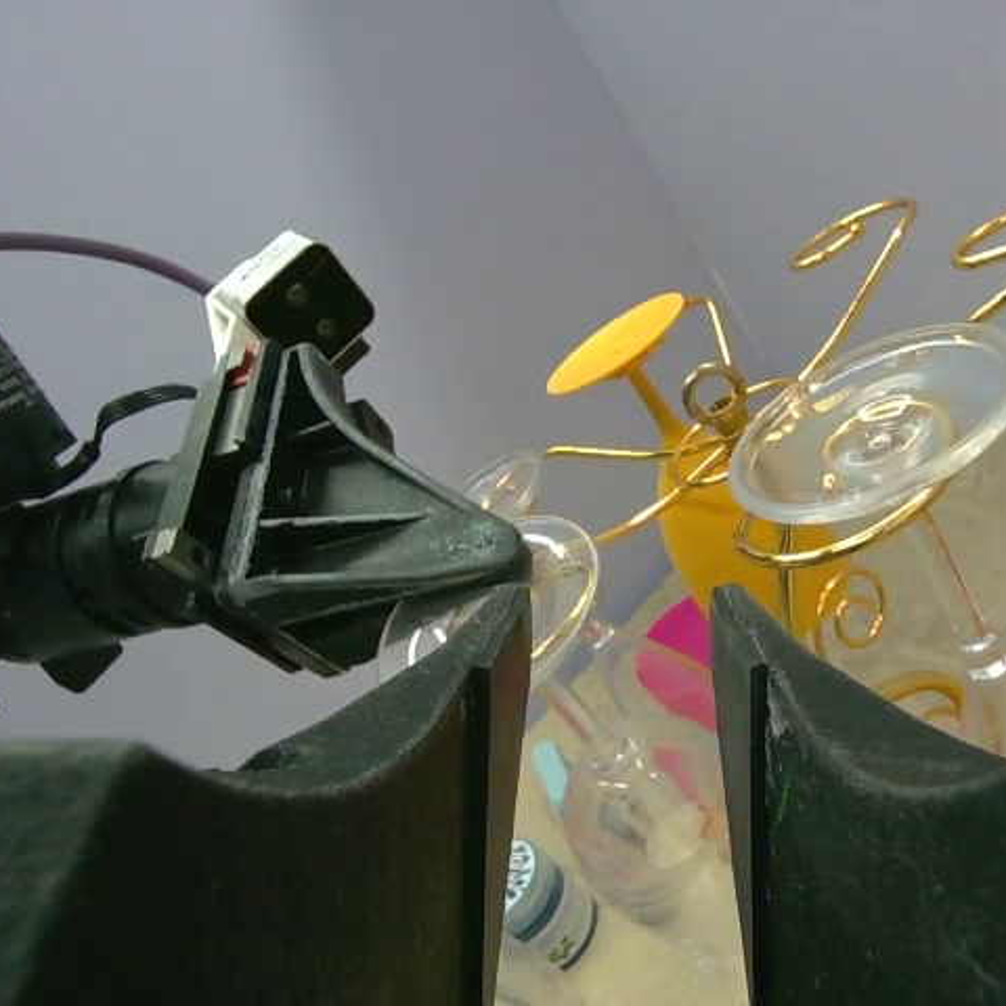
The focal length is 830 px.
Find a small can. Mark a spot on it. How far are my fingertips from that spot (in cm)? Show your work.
Where the fingertips would meet: at (621, 601), depth ≈ 15.0 cm
Small can: at (552, 912), depth ≈ 54.7 cm
Forward = object depth − fingertip depth = 54.7 − 15.0 = 39.7 cm
Right of the fingertips ≈ -4.9 cm
Down from the fingertips ≈ 25.0 cm
Straight-line distance = √(forward² + right² + down²) = √(39.7² + (-4.9)² + 25.0²) = 47.2 cm
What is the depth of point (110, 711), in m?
0.662
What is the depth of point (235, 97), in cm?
67.1
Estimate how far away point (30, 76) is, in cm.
60.5
